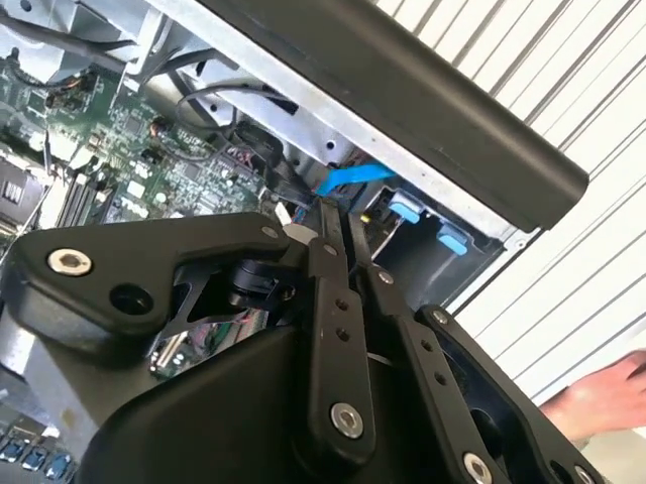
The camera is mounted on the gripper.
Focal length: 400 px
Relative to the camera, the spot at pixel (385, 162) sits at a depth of 7 in.
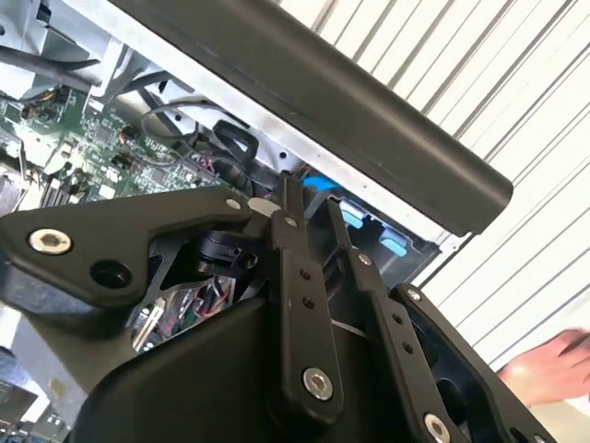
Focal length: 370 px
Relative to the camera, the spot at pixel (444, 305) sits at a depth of 16 in.
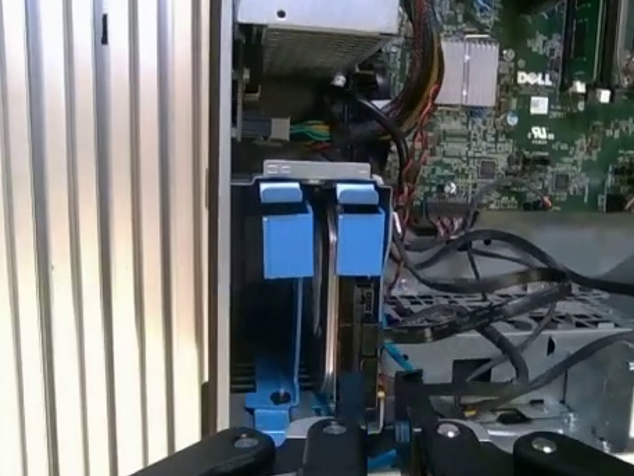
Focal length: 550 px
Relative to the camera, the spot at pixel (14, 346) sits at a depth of 14 in.
